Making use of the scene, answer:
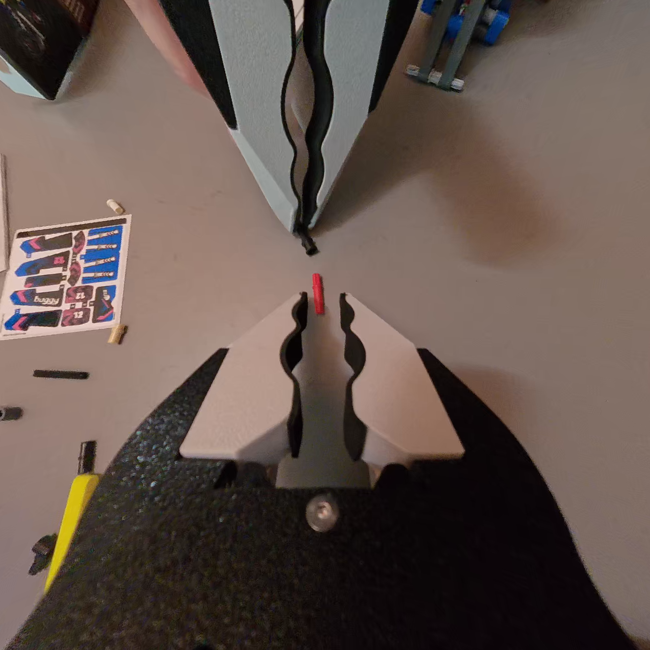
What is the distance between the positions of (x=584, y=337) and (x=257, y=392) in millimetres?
164

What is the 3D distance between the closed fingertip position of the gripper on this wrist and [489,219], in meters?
0.108

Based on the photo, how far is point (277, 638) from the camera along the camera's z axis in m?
0.037

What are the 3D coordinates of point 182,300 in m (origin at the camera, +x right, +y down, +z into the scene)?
(-0.087, -0.015, 0.167)

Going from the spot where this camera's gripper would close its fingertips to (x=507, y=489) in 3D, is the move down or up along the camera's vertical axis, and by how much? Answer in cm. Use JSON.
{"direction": "down", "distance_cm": 4.9}

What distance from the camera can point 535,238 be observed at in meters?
0.155

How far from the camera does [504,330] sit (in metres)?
0.144

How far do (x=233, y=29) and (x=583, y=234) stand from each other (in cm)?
19.0

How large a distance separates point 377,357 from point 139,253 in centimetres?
17.3

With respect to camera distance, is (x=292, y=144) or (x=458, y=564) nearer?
(x=458, y=564)

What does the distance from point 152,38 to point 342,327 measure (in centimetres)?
13.4

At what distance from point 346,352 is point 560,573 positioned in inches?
3.06

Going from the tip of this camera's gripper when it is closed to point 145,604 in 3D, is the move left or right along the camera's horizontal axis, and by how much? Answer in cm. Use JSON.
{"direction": "left", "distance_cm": 2.6}

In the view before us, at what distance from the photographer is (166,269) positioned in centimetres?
17.3

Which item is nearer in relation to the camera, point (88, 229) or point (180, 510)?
point (180, 510)

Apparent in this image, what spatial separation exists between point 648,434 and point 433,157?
7.24 inches

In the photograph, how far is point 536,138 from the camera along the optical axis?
0.557ft

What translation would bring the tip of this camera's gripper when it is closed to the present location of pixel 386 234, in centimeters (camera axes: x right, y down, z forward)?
(3.7, -4.0, 1.2)

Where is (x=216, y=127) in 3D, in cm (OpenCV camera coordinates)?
(-7.8, -14.3, 19.8)

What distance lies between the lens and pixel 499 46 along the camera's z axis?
19.0 cm

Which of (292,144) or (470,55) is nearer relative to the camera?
(292,144)

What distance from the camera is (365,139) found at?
0.598ft

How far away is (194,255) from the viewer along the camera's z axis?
17.4 cm

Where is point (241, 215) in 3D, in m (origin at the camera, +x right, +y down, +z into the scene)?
(-0.055, -0.071, 0.178)

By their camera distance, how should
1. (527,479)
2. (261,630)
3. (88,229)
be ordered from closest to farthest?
1. (261,630)
2. (527,479)
3. (88,229)

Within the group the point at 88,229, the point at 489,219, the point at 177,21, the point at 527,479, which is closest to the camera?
the point at 527,479

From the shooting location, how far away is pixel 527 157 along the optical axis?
16.7 cm
